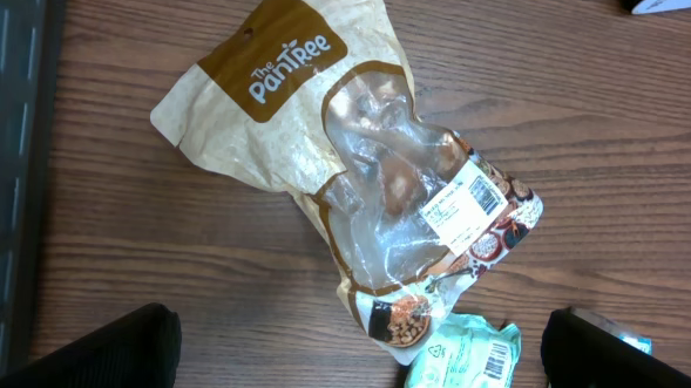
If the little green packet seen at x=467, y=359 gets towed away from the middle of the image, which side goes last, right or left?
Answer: Left
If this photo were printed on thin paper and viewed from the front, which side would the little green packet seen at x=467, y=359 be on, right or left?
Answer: Right
